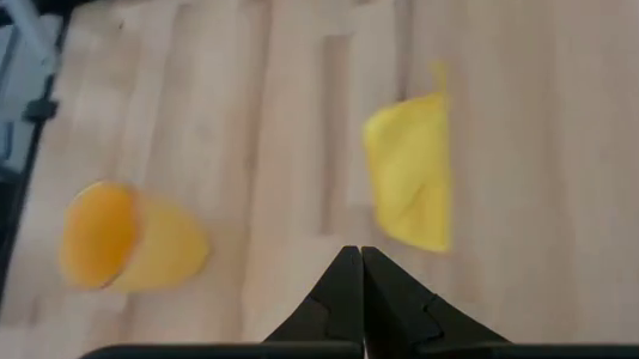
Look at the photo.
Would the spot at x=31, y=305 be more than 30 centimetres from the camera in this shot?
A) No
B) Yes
B) Yes
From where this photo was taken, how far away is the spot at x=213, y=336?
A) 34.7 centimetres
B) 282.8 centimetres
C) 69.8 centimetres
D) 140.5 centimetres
A) 34.7 centimetres
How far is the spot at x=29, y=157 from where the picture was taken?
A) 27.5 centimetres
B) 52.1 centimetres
B) 52.1 centimetres
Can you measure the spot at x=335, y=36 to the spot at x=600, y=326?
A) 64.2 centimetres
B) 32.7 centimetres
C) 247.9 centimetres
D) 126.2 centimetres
B) 32.7 centimetres
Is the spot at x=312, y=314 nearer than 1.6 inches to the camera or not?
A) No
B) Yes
A) No
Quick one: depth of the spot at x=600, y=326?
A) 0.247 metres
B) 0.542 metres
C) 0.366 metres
A) 0.247 metres
